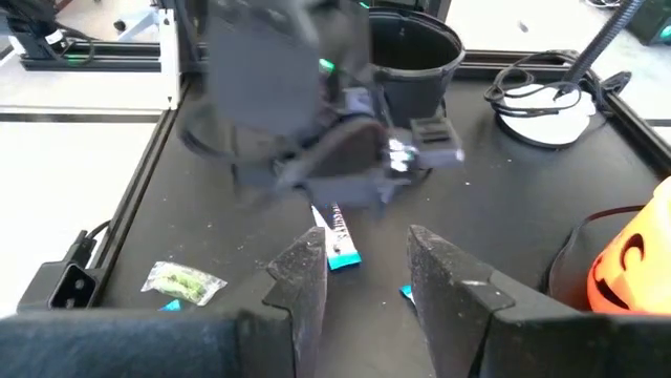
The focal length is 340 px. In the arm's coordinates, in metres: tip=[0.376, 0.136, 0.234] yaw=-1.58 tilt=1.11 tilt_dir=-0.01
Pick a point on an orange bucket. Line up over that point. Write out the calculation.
Orange bucket: at (630, 272)
Going straight down, the gripper lands: below the image
Error right in the image ≈ 0.231 m
Error up in the image ≈ 0.079 m
Image right, in the arm's axes = (cos(yaw), sin(yaw)) = (cos(-1.58), sin(-1.58)) = (-0.009, -1.000)
Image up, in the arm's axes = (-sin(yaw), cos(yaw)) = (1.000, -0.009)
Move = error right * image right + error up * image up = 0.231 * (-0.009, -1.000) + 0.079 * (1.000, -0.009) = (0.077, -0.232) m
Goal = tip + move = (0.376, 0.136) + (0.077, -0.232) = (0.453, -0.096) m
Distance to move = sqrt(0.077^2 + (-0.232)^2) = 0.244 m
Lined up already (within 0.02 m)? 0.244 >= 0.02, so no
